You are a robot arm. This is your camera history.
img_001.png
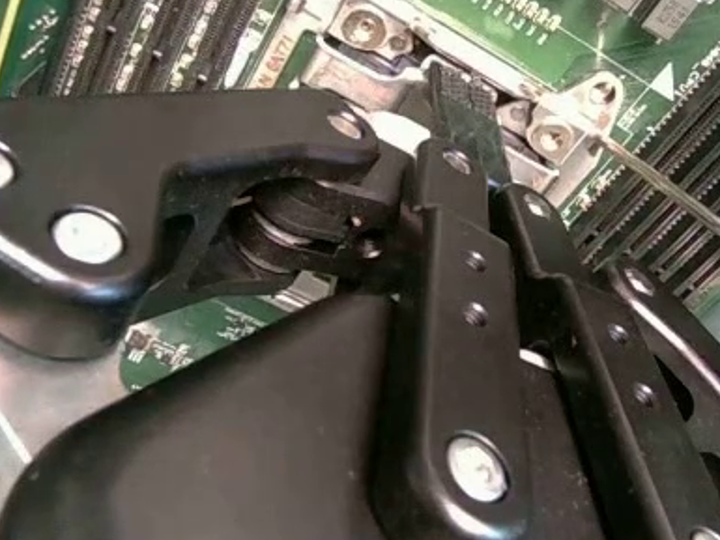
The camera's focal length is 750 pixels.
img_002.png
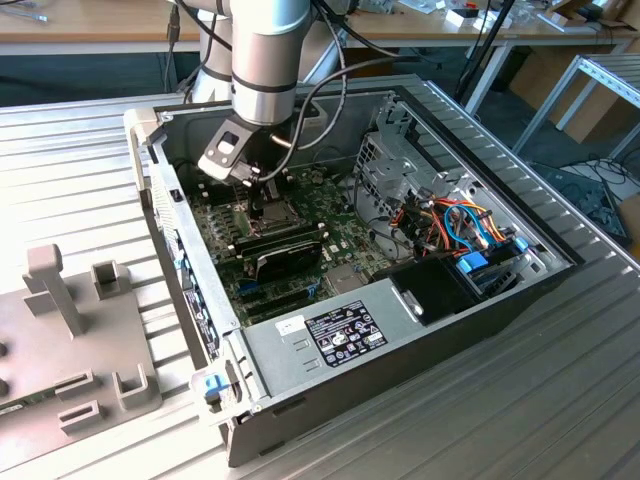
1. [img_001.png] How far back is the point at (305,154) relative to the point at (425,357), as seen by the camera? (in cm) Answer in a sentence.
The point at (305,154) is 3.0 cm farther back.
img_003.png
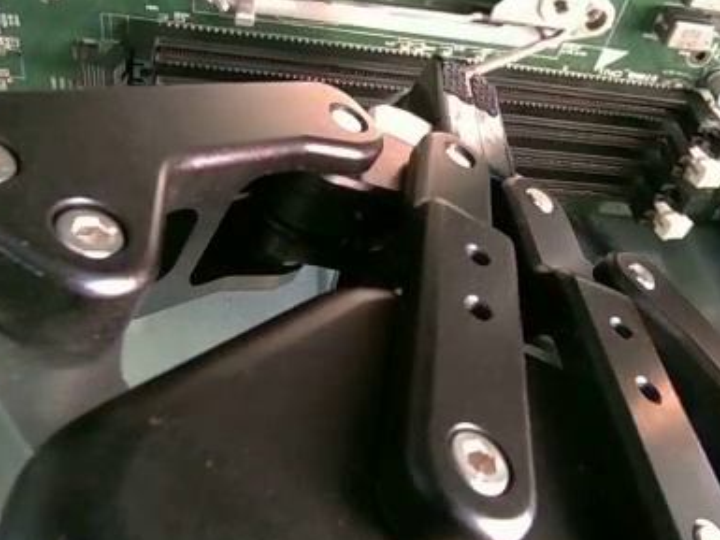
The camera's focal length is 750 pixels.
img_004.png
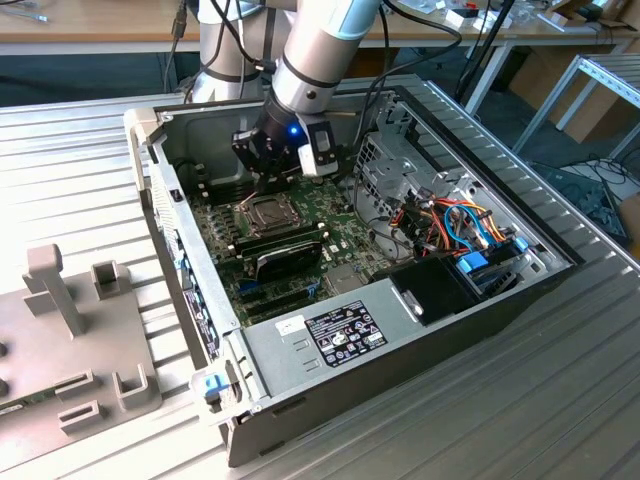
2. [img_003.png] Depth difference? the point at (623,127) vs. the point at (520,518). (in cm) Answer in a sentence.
Depth difference is 12.5 cm.
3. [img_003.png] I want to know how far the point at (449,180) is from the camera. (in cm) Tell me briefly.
About 11.7 cm from the camera.
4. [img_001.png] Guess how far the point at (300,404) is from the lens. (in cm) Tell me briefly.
Roughly 7.4 cm from the viewpoint.
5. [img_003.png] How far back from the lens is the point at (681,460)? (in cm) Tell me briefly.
8.1 cm or so.
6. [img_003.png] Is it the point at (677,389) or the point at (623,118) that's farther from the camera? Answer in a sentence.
That would be the point at (623,118).
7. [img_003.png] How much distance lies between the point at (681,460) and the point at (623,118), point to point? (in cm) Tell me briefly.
Roughly 13.1 cm.
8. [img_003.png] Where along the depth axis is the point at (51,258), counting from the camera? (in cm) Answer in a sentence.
It's 7.0 cm away.
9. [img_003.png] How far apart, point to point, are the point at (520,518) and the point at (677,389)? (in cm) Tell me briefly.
Best guess: 5.6 cm.
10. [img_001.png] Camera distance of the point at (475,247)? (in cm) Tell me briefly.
Estimated at 10.1 cm.
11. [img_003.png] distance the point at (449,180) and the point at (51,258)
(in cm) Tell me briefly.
Best guess: 6.5 cm.
